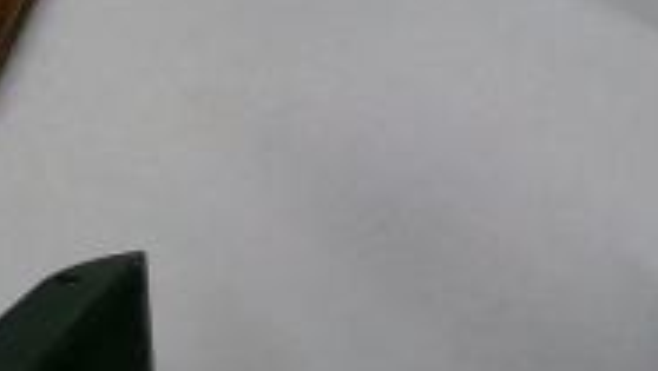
Question: Depth estimate for the point at (267,146), please. I need it in centimeters.
Answer: 16.4 cm.

Question: Depth estimate for the point at (436,365), please. I need it in centimeters.
Answer: 12.9 cm.

Question: Depth estimate for the point at (489,277), please. I need it in centimeters.
Answer: 13.9 cm.

Question: Depth estimate for the point at (497,277), please. I need it in centimeters.
Answer: 13.9 cm.

Question: Depth estimate for the point at (242,30), please. I need it in centimeters.
Answer: 18.8 cm.

Question: Depth estimate for the point at (482,316), please. I need it in centimeters.
Answer: 13.4 cm.

